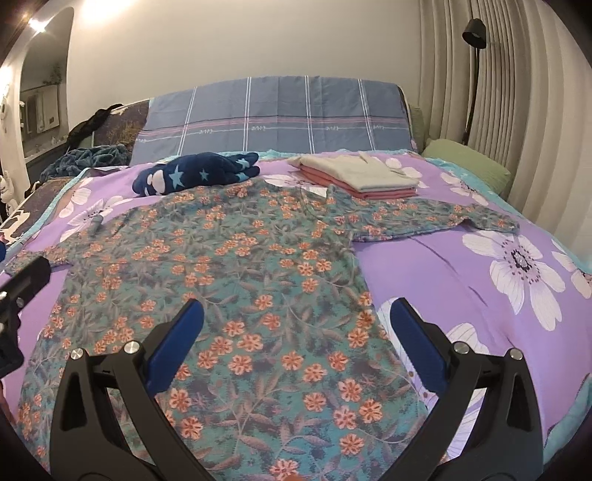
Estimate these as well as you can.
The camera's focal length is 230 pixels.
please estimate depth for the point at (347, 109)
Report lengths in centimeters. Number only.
103.0
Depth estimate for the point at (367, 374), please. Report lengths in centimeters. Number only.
15.3
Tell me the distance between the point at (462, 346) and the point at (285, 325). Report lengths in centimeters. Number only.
16.3
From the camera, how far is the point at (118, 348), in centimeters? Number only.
15.2
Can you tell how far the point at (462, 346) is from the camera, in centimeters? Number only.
5.9
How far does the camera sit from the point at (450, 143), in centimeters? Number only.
93.3
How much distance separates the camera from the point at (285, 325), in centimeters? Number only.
20.0
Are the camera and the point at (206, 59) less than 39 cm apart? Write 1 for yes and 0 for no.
0
